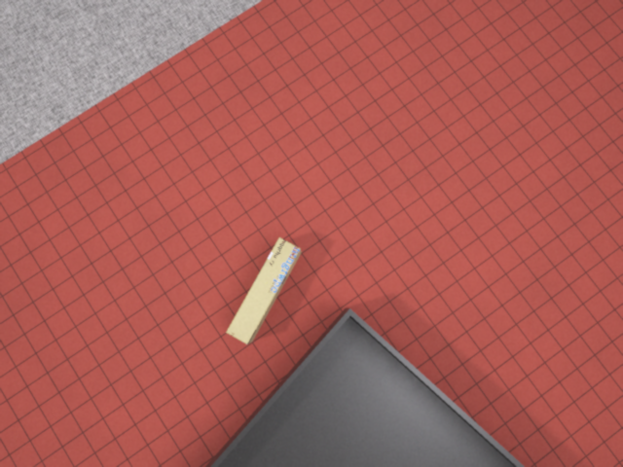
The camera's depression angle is 82°.
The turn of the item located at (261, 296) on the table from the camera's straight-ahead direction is 27°.
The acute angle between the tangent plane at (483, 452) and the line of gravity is 90°.
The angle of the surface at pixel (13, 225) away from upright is 90°.
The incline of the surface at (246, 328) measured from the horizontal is 0°.
